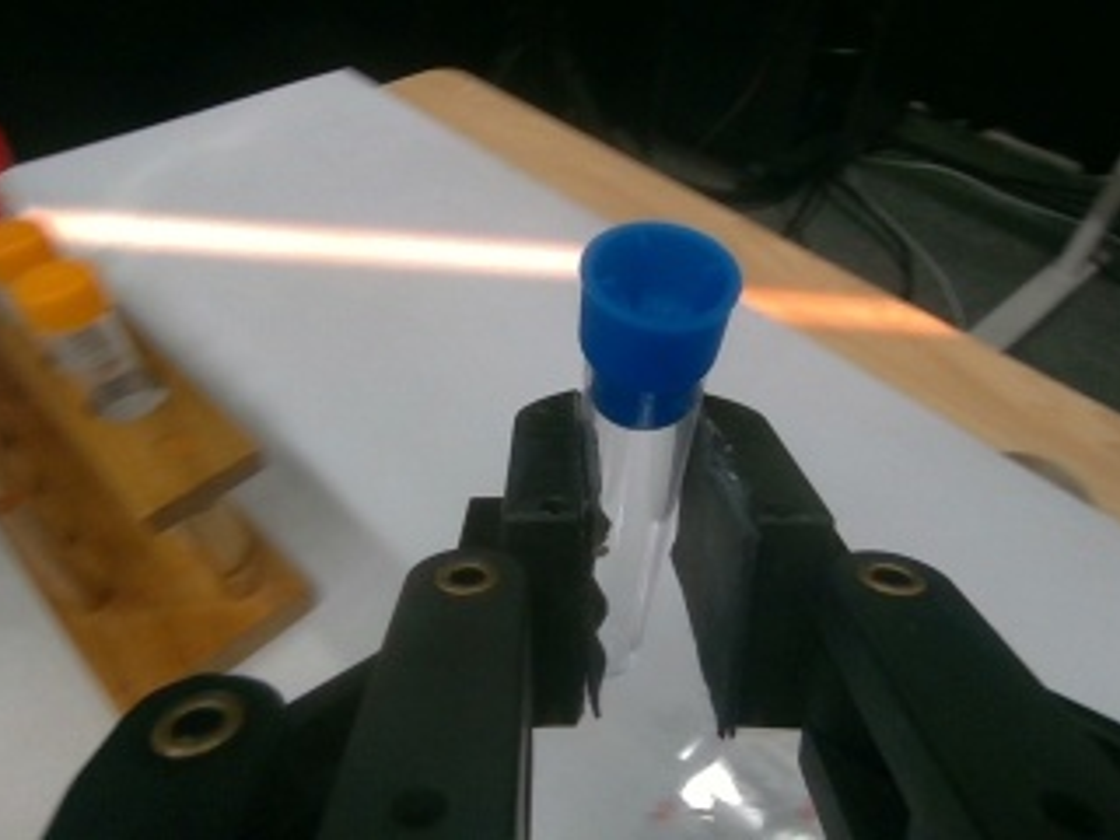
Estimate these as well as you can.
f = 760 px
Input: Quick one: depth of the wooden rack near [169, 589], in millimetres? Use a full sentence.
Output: Seen from the camera, the wooden rack near [169, 589] lies at a depth of 259 millimetres.
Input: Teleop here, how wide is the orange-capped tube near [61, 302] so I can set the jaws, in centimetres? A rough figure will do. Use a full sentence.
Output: For the orange-capped tube near [61, 302], the width is 2 centimetres.
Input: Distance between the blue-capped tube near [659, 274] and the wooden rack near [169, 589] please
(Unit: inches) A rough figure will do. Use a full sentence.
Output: The Euclidean distance from the blue-capped tube near [659, 274] to the wooden rack near [169, 589] measures 10 inches.
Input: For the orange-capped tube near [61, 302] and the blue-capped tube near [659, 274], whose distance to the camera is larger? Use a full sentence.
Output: Between the blue-capped tube near [659, 274] and the orange-capped tube near [61, 302], the one that lies farther from the camera is the orange-capped tube.
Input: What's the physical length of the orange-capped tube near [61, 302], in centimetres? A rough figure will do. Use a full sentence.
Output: Measured end to end, the orange-capped tube near [61, 302] is approximately 5 centimetres.
